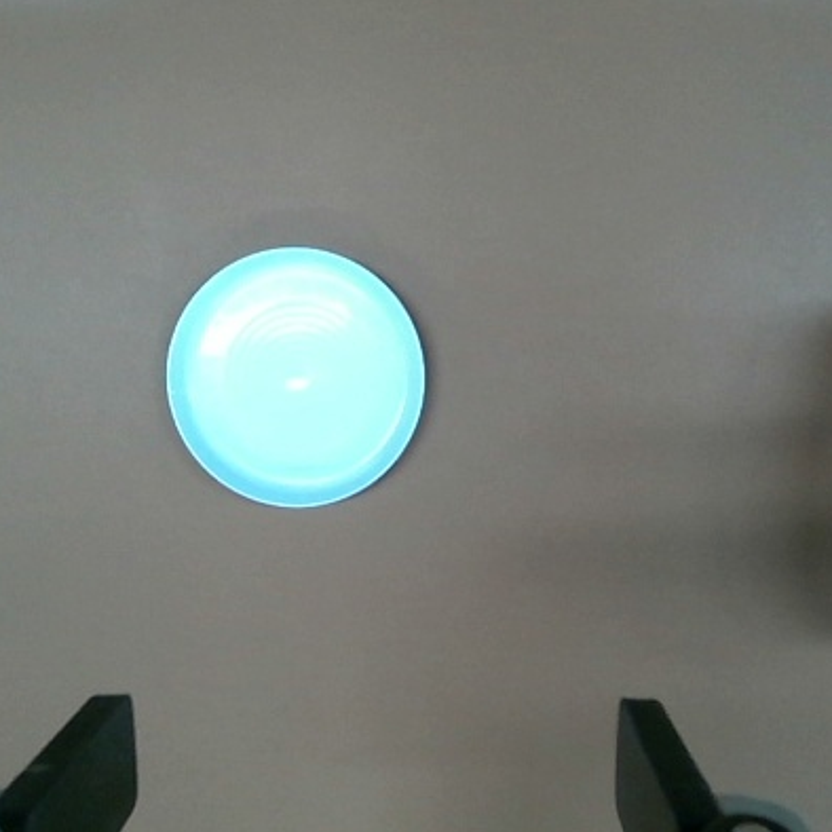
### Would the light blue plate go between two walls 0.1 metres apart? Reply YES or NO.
NO.

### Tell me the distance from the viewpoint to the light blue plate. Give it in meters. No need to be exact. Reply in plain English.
Around 0.60 metres.

